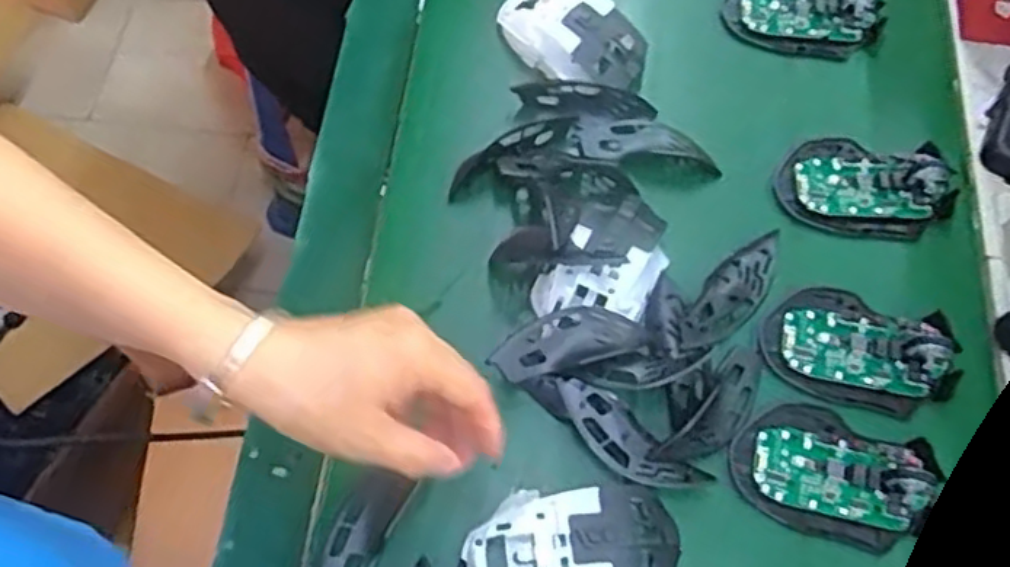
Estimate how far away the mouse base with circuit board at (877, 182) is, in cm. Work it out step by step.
Edges: (772, 183), (959, 193)
Physical size ≈ 12.6 cm
Size in pixels = √((959 − 772)² + (193 − 183)²) = 187 px
Focal length ≈ 850 px
Depth = focal length × physical size / size in pixels = 850 × 12.6 / 187 = 57.3 cm
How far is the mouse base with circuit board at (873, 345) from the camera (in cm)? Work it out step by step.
Edges: (761, 329), (962, 374)
Physical size ≈ 12.6 cm
Size in pixels = √((962 − 761)² + (374 − 329)²) = 206 px
Depth = focal length × physical size / size in pixels = 850 × 12.6 / 206 = 52.0 cm
